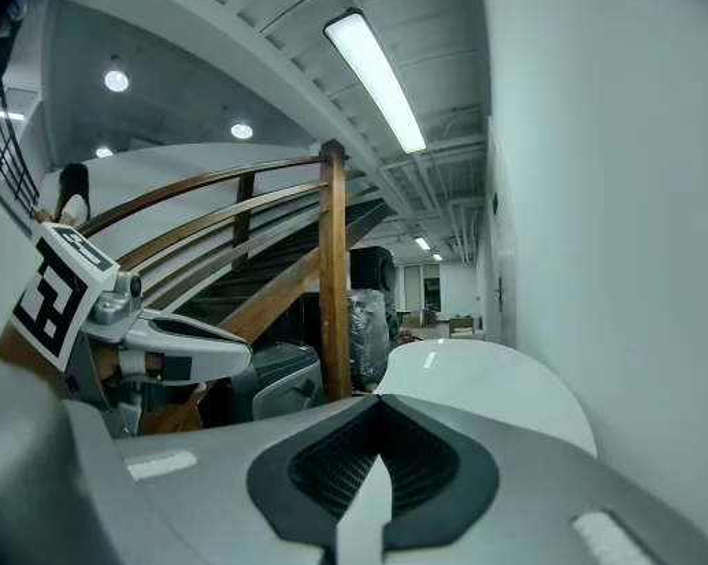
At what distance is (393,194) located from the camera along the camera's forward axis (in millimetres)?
2484

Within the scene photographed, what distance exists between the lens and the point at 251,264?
1.994 m

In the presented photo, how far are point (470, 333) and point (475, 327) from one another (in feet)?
1.610

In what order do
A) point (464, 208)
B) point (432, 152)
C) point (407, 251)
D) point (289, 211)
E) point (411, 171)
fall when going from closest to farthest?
point (432, 152), point (411, 171), point (464, 208), point (289, 211), point (407, 251)

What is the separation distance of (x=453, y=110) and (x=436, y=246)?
251.6cm

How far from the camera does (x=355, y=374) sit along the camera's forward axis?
1848 millimetres

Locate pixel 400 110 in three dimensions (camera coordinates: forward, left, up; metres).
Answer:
(1.104, -0.262, 1.107)

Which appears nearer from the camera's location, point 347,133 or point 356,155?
point 347,133

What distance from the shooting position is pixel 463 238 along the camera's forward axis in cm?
331.6

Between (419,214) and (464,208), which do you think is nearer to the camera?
(464,208)

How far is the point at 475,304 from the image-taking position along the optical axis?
3757 millimetres

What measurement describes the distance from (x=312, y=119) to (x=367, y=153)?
66.5 cm

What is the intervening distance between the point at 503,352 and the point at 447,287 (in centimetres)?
362.7

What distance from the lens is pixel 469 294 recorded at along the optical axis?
3.842 metres

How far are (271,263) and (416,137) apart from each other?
59.21 inches

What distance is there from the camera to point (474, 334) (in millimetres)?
3370

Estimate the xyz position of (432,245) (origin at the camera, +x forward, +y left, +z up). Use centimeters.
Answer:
(357.5, -140.0, 68.8)

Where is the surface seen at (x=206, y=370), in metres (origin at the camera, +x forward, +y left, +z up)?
(0.130, 0.110, -0.061)

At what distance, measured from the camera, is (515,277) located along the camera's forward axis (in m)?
0.884

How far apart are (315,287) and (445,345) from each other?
1776 mm

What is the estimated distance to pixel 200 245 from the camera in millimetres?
1921

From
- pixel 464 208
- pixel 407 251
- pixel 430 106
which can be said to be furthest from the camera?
pixel 407 251

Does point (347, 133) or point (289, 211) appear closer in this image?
point (347, 133)
